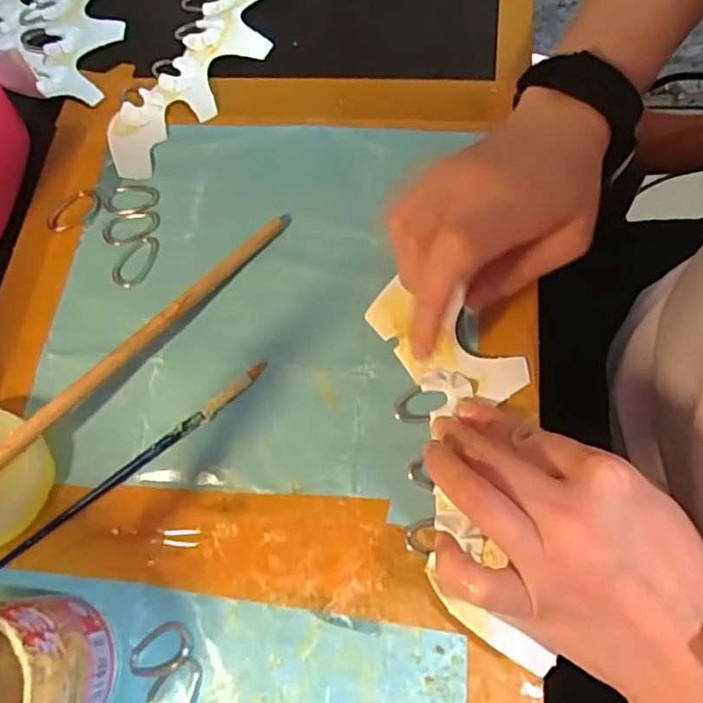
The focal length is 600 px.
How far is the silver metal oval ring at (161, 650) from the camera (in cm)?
27.9
